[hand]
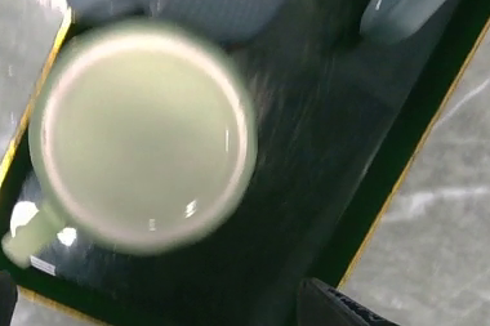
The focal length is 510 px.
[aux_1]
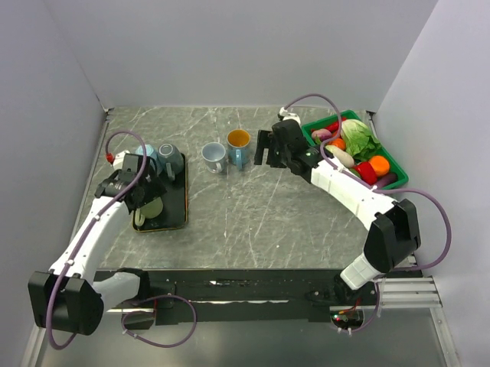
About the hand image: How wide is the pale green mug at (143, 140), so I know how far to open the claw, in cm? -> 7.9 cm
